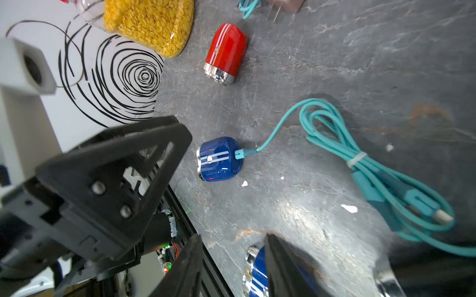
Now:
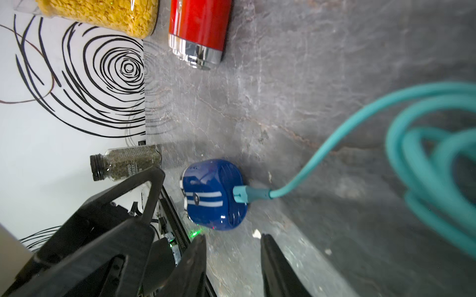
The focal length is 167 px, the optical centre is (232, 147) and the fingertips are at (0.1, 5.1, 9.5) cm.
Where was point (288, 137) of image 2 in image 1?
[267, 123]
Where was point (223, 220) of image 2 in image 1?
[226, 171]
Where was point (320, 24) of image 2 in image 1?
[284, 74]
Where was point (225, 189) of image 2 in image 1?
[230, 151]
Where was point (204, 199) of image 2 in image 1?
[215, 157]
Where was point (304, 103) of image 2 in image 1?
[275, 106]
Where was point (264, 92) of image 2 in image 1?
[257, 101]
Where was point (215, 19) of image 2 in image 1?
[235, 61]
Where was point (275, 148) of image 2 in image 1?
[260, 129]
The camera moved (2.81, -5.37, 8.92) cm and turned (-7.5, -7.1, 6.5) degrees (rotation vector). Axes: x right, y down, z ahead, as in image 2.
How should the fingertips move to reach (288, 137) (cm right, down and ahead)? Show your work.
Match in image 1: (267, 123)
Lens distortion: small
Without the rotation = (267, 123) rotated by (7.5, 7.1, -6.5) degrees = (286, 94)
Parallax in y = 94 - 137 = -43 px
Pixels from centre = 94 - 147 = -53 px
Depth = (focal length * move down - pixels from centre * move ahead) / parallax = (167 * (-5.37) - (-53) * 8.92) / (-43) = (-896.79 - (-472.76)) / (-43) = -424.03 / (-43) = 9.9 cm
Right of the camera = (x - centre x) * depth / focal length = (288 - 232) * 9.9 / 167 = 3.3 cm
Down from the camera = (y - centre y) * depth / focal length = (137 - 147) * 9.9 / 167 = -0.6 cm
From the fingertips = (right, down, depth) - fingertips = (3.3, -0.6, 9.9) - (0.1, 5.1, 9.5) = (3.2, -5.7, 0.4) cm
Between the fingers? no
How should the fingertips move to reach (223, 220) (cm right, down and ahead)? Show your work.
Match in image 1: (226, 171)
Lens distortion: small
Without the rotation = (226, 171) rotated by (7.5, 7.1, -6.5) degrees = (248, 148)
Parallax in y = 148 - 220 = -72 px
Pixels from centre = 148 - 147 = 1 px
Depth = (focal length * move down - pixels from centre * move ahead) / parallax = (167 * (-5.37) - 1 * 8.92) / (-72) = (-896.79 - 8.92) / (-72) = -905.71 / (-72) = 12.6 cm
Right of the camera: about -0.7 cm
Down from the camera: about 5.2 cm
From the fingertips = (right, down, depth) - fingertips = (-0.7, 5.2, 12.6) - (0.1, 5.1, 9.5) = (-0.8, 0.1, 3.1) cm
Between the fingers? no
